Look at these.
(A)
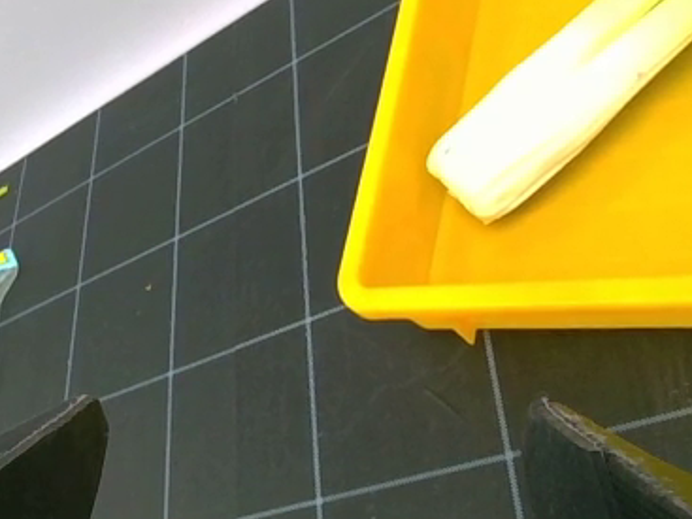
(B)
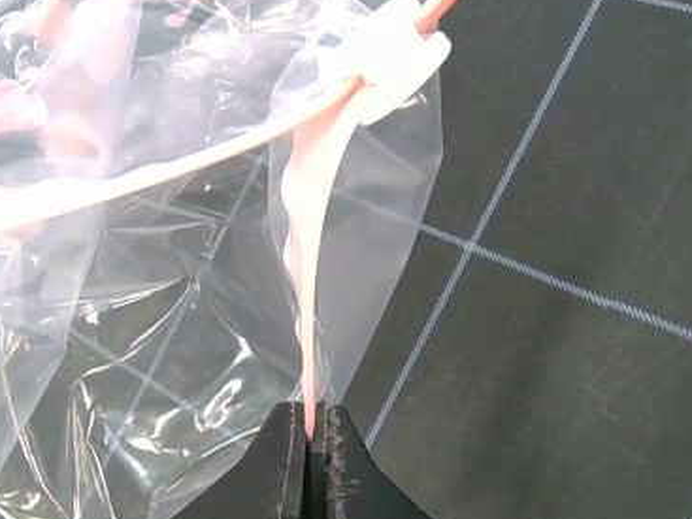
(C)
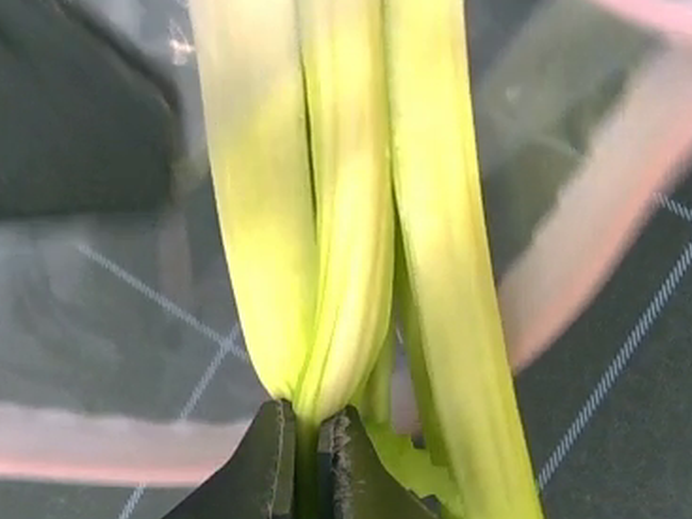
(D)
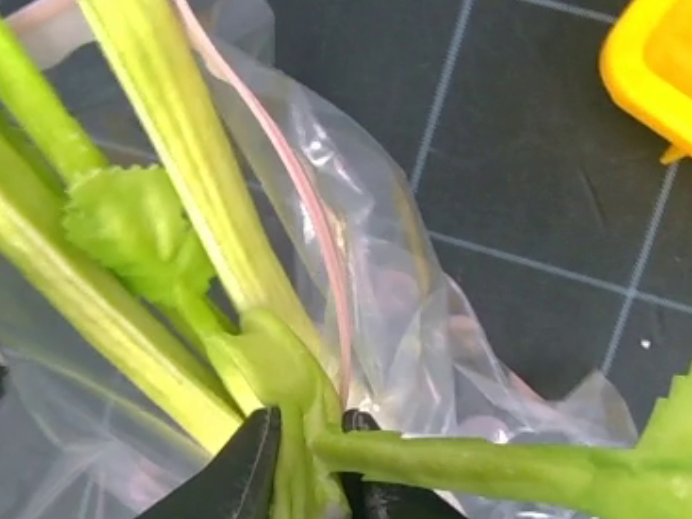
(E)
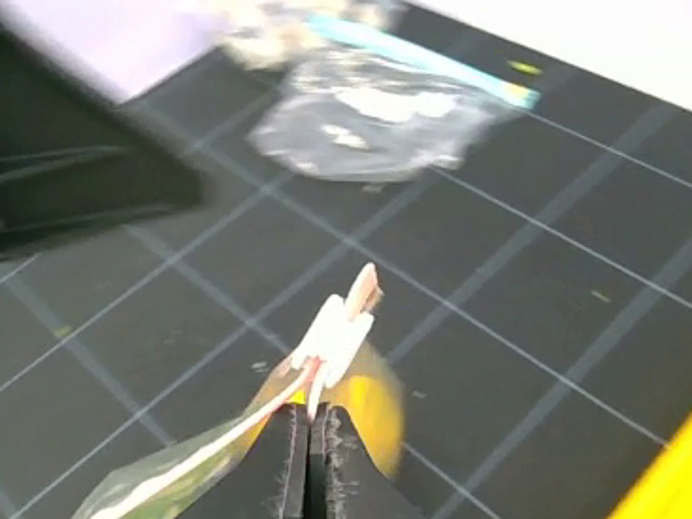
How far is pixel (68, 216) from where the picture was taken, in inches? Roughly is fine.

9

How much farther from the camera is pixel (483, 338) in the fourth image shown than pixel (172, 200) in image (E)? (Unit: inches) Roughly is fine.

3

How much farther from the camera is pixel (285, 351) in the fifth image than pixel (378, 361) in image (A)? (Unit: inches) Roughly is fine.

6

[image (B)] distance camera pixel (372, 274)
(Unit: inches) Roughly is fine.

11

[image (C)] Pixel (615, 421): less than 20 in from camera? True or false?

True.

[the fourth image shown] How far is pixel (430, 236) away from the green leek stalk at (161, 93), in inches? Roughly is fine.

8

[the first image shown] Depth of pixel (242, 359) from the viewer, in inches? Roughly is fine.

18

